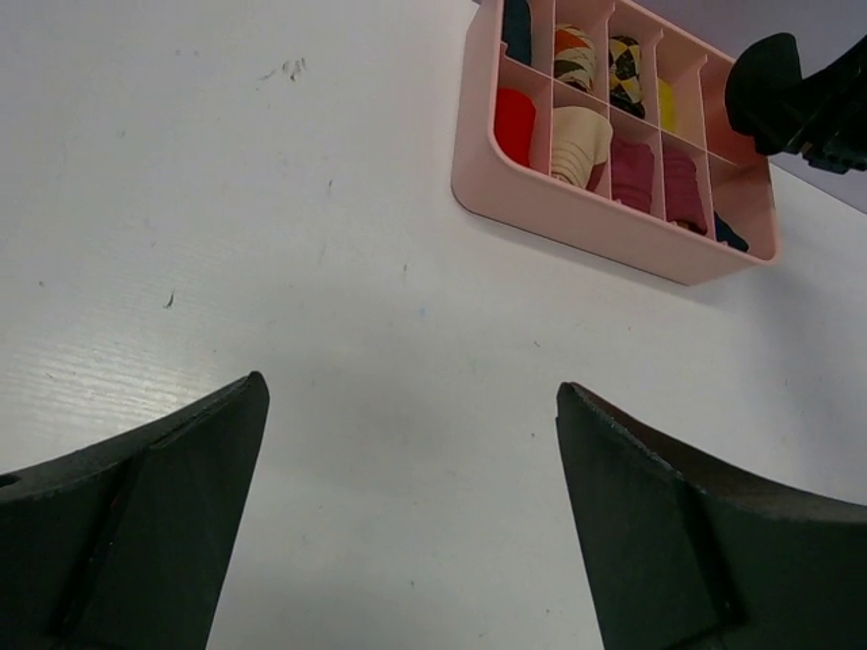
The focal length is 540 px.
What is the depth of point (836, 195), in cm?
70.9
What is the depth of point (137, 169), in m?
0.355
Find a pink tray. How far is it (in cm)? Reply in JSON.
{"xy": [495, 188], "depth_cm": 41.6}
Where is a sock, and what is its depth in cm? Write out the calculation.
Location: (573, 46)
Edge pixels: (554, 58), (595, 58)
Size in the image = 595 − 554 = 41 px
Physical size ≈ 3.8 cm
Depth = focal length × physical size ÷ size in the image = 540 × 3.8 ÷ 41 = 50.0 cm
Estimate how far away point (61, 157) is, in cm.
33.9
